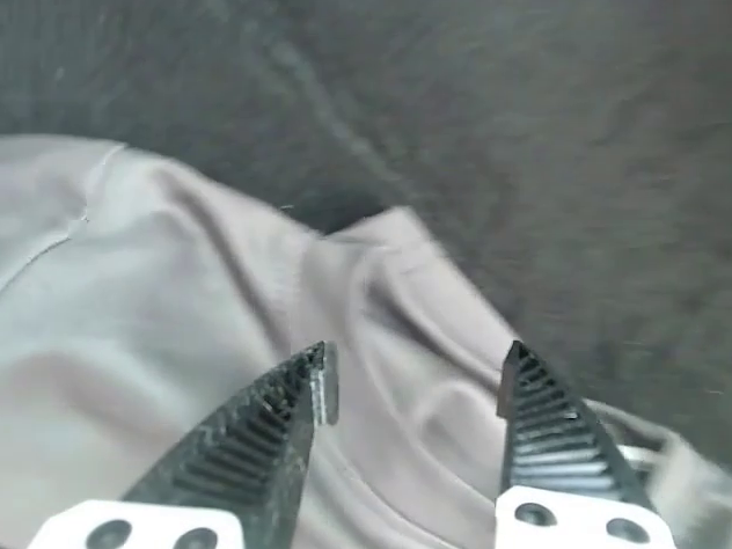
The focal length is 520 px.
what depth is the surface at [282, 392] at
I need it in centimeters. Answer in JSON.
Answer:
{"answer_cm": 10.2}
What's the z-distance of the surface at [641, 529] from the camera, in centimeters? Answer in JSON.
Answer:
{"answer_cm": 6.5}
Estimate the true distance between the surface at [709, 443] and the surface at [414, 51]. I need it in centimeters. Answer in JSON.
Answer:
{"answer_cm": 16.4}
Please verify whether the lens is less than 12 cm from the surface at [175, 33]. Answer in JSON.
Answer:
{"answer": false}
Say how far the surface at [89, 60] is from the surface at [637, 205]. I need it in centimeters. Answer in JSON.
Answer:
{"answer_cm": 17.7}
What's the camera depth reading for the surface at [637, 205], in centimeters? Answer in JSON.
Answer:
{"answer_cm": 16.0}
